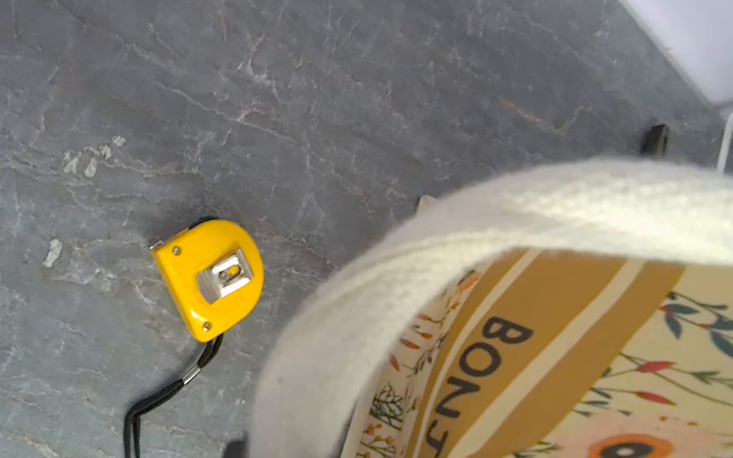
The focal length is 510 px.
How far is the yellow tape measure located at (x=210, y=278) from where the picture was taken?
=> 28.2 centimetres
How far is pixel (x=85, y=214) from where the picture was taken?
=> 26.4 centimetres
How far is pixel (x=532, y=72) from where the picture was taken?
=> 48.6 centimetres
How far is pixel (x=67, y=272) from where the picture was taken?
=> 25.8 centimetres
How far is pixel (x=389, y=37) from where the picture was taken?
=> 39.4 centimetres
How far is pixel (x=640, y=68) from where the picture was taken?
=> 58.1 centimetres
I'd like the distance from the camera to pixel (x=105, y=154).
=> 27.0 centimetres
